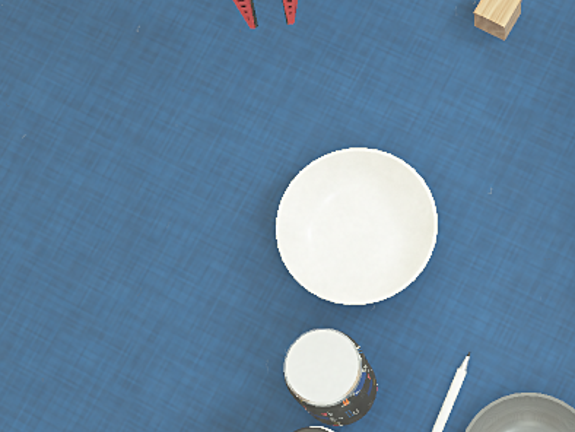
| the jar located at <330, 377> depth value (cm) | 115 |
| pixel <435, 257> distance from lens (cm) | 129 |
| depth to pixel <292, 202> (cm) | 130 |
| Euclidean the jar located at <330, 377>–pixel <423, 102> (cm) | 32 |
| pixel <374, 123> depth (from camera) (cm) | 133 |
